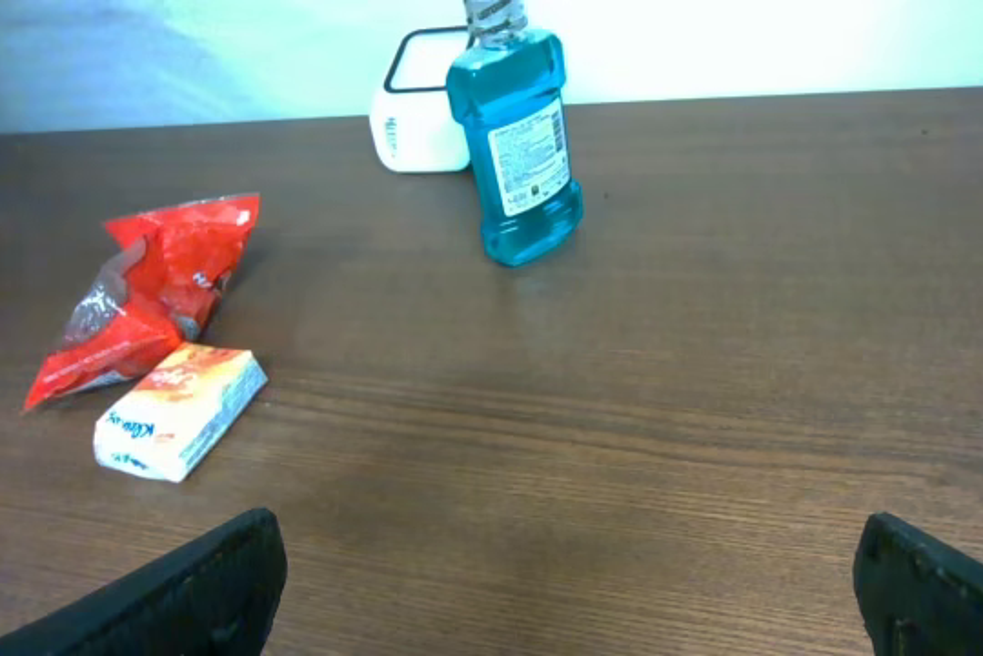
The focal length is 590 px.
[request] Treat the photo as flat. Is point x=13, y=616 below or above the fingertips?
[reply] In the photo, point x=13, y=616 is below the fingertips.
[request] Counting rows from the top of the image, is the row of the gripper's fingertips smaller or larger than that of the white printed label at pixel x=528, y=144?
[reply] The row number is larger for the gripper's fingertips.
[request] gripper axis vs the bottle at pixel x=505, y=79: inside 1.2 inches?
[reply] No.
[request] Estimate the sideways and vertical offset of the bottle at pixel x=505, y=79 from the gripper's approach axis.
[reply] Go 1.4 inches left and 2.3 inches up.
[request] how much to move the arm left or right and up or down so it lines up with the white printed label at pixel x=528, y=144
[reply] Translate 1.0 inches left and 0.9 inches up.
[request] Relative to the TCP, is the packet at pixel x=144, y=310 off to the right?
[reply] No.
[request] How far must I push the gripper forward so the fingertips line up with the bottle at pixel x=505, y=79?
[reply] Still 11.3 inches.
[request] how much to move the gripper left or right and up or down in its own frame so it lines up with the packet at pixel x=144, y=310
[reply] The gripper should go 10.2 inches left and 2.7 inches down.
